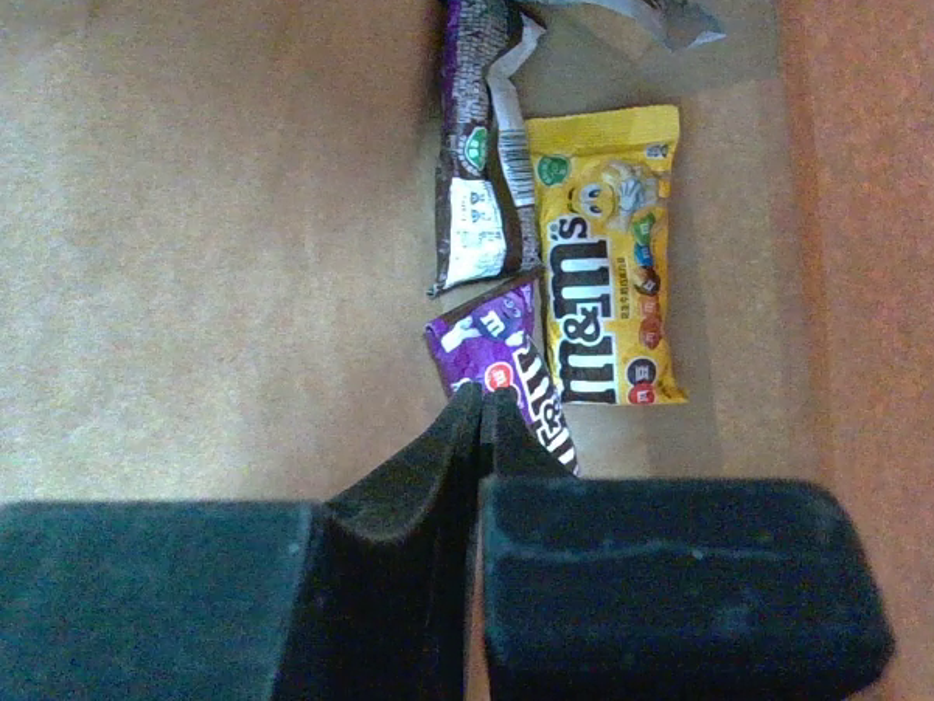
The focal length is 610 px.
Should an alarm that triggers when the yellow packet at (602,165) is left of the gripper in the camera view stay silent? Answer: yes
Suppose the wrist-camera picture is spun 180 degrees. Of the yellow packet at (602,165) or the purple packet at (482,342), which ends up closer to the image's bottom? Answer: the yellow packet
